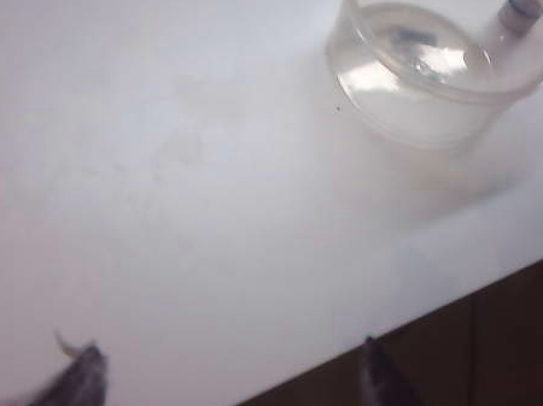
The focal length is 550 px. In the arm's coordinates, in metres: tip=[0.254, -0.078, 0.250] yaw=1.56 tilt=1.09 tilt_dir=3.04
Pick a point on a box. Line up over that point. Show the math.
Box: pixel (447, 34)
Where the gripper would land: below the picture
Gap right in the picture ≈ 0.182 m
Gap up in the picture ≈ 0.313 m
Picture right, in the arm's axes = (cos(yaw), sin(yaw)) = (cos(1.56), sin(1.56)) = (0.011, 1.000)
Picture up, in the arm's axes = (-sin(yaw), cos(yaw)) = (-1.000, 0.011)
Move = gap right * picture right + gap up * picture up = 0.182 * (0.011, 1.000) + 0.313 * (-1.000, 0.011) = (-0.311, 0.185) m
Goal = tip + move = (0.254, -0.078) + (-0.311, 0.185) = (-0.057, 0.107) m
Length of the move = sqrt((-0.311)^2 + 0.185^2) = 0.362 m
Lined up before moving (within 0.02 m)? 0.362 >= 0.02, so no
